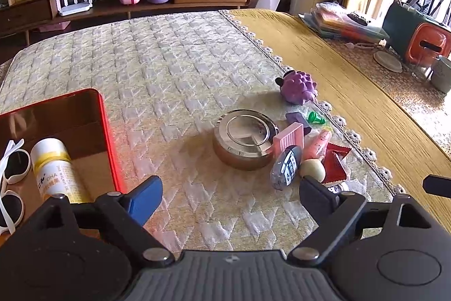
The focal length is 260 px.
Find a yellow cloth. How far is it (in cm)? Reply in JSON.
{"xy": [403, 148], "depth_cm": 33.1}
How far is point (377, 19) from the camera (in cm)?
160.3
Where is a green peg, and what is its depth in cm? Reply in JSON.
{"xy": [314, 117], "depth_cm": 34.1}
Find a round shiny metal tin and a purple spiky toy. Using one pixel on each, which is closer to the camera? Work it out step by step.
Round shiny metal tin: at (244, 135), depth ≈ 28.8 cm
Purple spiky toy: at (297, 87), depth ≈ 34.6 cm
Compare the depths: 28.8 < 34.6
Answer: round shiny metal tin
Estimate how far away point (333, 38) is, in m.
0.59
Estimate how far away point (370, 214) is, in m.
0.08
